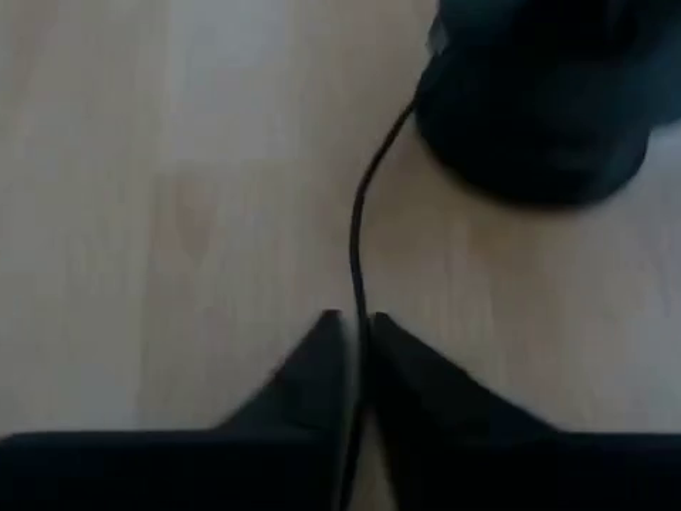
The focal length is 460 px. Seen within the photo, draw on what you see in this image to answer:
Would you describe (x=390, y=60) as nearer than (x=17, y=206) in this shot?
No

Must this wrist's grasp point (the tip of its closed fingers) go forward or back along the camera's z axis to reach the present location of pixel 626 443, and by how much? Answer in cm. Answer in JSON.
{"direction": "back", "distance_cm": 7.4}

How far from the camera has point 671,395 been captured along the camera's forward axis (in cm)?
9.8

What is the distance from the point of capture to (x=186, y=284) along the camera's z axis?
4.04 inches

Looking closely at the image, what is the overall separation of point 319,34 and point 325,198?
5.4cm

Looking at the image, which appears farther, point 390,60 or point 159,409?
point 390,60

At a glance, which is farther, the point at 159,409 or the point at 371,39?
the point at 371,39

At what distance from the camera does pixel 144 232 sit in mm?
107

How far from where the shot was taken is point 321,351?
8.4 cm

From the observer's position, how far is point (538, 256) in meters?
0.108

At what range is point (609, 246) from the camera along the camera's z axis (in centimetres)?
11.0

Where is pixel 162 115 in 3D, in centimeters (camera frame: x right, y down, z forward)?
(-4.7, -3.7, 12.0)

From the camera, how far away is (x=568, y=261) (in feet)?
0.354

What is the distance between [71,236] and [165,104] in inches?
1.69

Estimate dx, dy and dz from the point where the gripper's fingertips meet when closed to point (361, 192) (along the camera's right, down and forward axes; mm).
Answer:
(1, -34, 4)

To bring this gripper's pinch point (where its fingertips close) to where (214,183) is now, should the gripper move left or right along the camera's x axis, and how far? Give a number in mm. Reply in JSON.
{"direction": "left", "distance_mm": 35}

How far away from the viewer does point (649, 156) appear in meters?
0.120

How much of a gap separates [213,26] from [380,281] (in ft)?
0.299

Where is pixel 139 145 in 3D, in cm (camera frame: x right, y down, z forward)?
(-5.2, -2.8, 11.6)

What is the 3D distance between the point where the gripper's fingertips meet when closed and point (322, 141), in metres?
0.050

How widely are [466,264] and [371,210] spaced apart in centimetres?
2.5

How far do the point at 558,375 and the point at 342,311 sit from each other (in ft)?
0.153

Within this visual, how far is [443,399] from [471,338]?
36 mm

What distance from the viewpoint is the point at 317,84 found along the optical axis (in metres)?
0.126

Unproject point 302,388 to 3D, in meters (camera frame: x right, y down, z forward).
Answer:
(-0.006, 0.020, 0.069)
